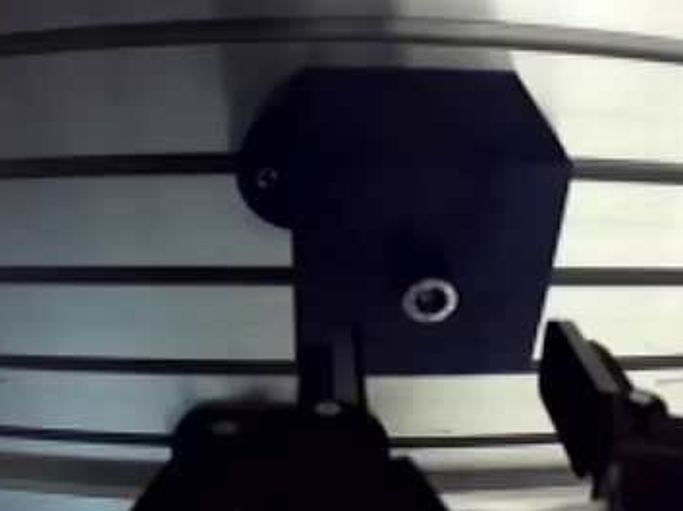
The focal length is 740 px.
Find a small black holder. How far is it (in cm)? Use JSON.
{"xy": [408, 166], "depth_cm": 18.8}
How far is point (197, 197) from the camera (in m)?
0.27
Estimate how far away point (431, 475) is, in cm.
37.0
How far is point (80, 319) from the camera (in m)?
0.31
